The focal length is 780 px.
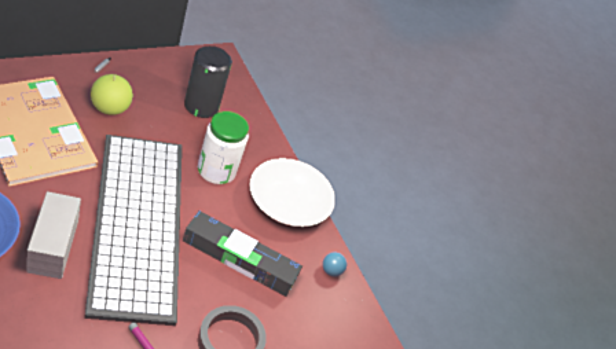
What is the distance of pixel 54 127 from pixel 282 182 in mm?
398

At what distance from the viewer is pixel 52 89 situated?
134.7 cm

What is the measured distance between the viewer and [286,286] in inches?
46.97

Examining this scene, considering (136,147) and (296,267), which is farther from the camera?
(136,147)

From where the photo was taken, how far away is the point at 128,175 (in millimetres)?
1262

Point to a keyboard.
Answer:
(136, 234)

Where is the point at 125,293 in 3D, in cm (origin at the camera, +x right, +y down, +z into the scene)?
(-26.5, 17.2, 111.3)

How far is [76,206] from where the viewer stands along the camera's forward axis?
1.140 meters

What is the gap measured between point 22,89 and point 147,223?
13.69 inches

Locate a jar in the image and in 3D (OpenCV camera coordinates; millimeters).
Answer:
(223,147), at (-138, -43, 1258)

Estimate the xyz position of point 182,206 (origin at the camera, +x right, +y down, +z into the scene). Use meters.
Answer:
(-0.208, 0.053, 1.272)

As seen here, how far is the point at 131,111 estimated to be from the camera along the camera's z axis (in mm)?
1384

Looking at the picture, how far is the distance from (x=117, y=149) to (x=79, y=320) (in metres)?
0.327

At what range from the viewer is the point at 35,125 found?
1.281 m

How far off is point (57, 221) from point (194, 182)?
0.889 ft

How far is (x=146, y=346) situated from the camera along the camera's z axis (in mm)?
1072

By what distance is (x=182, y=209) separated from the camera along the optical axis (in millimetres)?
1268

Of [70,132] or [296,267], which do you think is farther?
[70,132]
